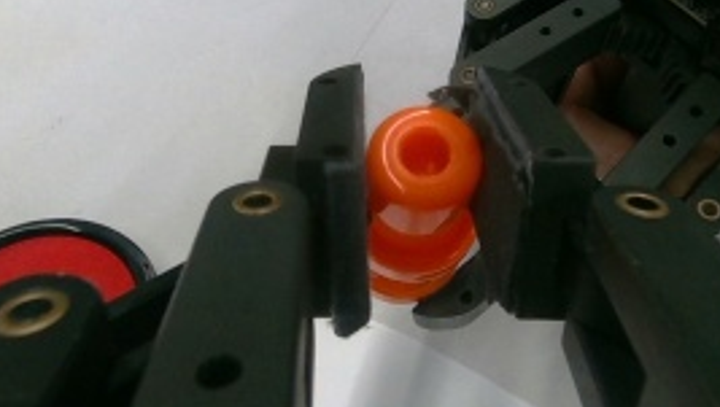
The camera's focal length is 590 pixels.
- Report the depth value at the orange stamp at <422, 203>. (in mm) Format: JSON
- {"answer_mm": 98}
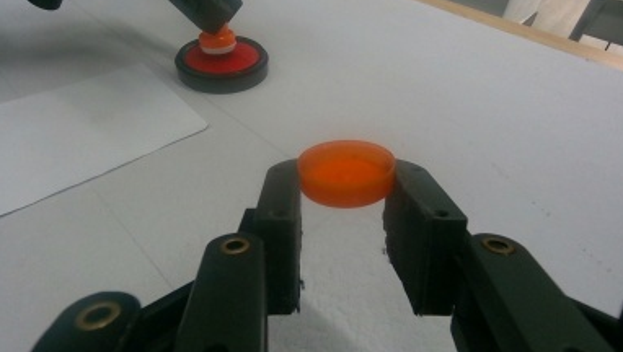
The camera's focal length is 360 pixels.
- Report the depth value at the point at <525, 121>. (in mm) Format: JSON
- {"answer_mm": 248}
